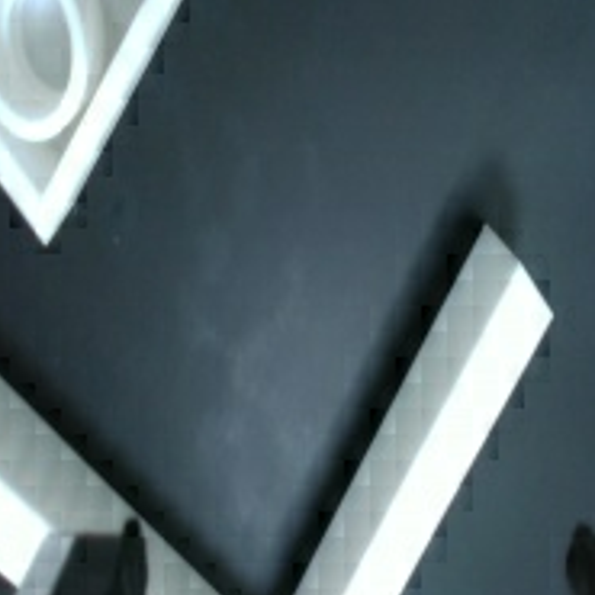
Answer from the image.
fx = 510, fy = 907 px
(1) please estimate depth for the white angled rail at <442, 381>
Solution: 7.9 in
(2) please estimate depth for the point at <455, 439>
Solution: 7.9 in
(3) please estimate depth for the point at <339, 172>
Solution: 8.0 in
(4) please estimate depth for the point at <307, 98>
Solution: 7.8 in
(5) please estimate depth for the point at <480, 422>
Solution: 7.9 in
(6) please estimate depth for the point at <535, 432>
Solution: 9.4 in
